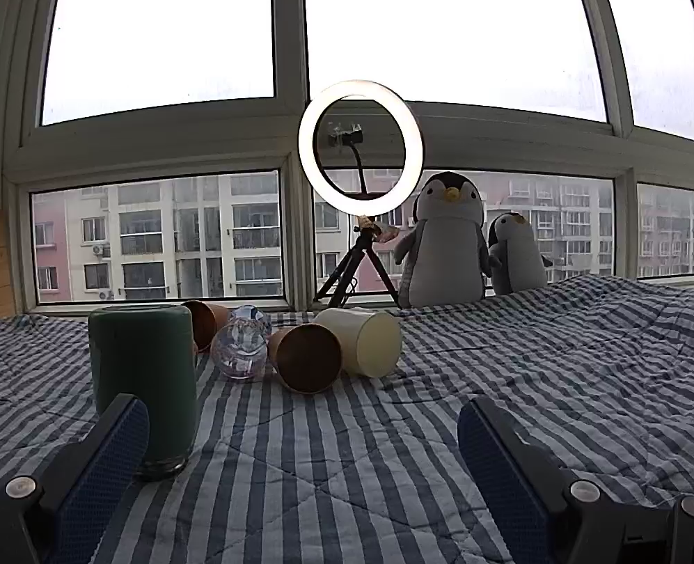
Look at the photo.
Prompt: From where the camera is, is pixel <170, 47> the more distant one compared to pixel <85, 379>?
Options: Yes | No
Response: Yes

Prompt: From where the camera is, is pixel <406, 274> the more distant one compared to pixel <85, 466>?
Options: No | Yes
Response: Yes

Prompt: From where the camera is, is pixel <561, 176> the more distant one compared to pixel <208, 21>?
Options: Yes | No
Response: Yes

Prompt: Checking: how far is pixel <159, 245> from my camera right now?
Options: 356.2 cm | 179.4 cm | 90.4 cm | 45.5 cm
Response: 90.4 cm

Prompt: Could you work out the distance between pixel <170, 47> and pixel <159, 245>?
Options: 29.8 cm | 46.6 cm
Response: 46.6 cm

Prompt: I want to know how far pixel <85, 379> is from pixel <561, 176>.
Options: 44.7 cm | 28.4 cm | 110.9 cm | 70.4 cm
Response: 110.9 cm

